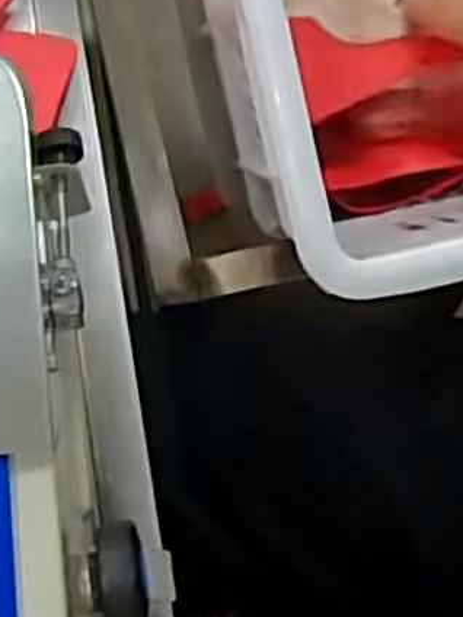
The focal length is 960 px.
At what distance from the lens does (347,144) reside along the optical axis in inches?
24.00

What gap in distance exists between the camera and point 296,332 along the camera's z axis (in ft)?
1.744

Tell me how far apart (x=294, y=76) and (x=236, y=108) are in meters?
0.185

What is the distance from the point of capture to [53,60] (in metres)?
0.518

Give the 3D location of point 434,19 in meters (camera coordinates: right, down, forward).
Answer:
(0.128, -0.181, 0.585)

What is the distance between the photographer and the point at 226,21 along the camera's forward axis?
0.625 metres

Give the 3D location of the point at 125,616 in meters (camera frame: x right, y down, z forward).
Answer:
(-0.036, 0.101, 0.342)

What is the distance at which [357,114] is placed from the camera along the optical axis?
0.626m

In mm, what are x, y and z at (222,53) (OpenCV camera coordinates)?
(-6, -173, 633)

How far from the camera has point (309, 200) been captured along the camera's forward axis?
0.455 m

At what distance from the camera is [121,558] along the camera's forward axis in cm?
33.6

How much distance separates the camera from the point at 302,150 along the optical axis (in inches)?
17.77

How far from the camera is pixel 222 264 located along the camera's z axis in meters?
0.648
